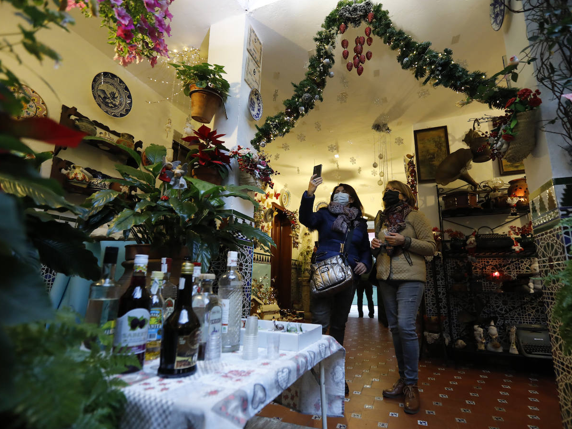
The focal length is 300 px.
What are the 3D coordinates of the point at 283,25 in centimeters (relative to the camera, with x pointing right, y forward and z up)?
(-2, 296, 183)

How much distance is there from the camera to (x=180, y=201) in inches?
59.9

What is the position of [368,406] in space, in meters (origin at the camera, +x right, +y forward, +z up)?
(0.58, 2.07, -1.33)

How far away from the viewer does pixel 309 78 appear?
2777mm

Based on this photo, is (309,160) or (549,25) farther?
(309,160)

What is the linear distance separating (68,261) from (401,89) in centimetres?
394

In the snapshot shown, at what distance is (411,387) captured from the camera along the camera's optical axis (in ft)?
6.76

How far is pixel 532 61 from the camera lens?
1.69 m

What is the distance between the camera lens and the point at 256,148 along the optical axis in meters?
2.79

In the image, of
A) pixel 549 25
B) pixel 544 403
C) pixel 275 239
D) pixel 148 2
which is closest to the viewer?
pixel 148 2

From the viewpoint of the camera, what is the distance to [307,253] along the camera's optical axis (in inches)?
307

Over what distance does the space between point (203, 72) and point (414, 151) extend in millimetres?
3238

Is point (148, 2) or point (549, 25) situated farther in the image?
point (549, 25)

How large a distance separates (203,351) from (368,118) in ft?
14.1

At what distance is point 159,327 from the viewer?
93 centimetres

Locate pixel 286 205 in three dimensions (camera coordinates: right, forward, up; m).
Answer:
(0.04, 7.44, 0.23)

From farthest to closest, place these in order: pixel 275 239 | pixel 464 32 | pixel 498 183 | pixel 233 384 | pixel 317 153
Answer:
pixel 275 239, pixel 317 153, pixel 498 183, pixel 464 32, pixel 233 384

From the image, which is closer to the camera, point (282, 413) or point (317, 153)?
point (282, 413)

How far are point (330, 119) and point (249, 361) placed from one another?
4.17m

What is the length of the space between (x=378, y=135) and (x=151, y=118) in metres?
3.41

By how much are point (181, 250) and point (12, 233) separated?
117cm

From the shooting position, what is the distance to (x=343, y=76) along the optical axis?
361 cm

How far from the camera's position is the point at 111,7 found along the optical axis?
1302 mm
